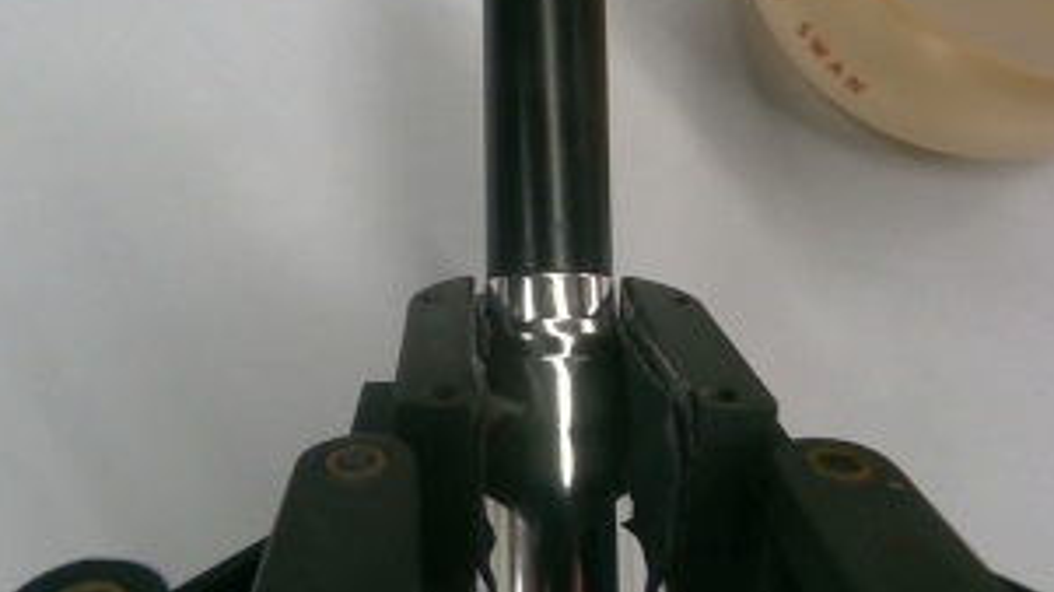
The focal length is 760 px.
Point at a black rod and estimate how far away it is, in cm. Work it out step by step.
Location: (548, 138)
Opposite edges: (489, 84), (605, 82)
Apparent size = sqrt((605 - 489)**2 + (84 - 82)**2) = 116 px
Real size ~ 1.5 cm
Distance = focal length * real size / apparent size = 760 * 1.5 / 116 = 9.8 cm
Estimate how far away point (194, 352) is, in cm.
16.2
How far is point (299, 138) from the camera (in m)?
0.17
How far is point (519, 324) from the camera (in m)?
0.09
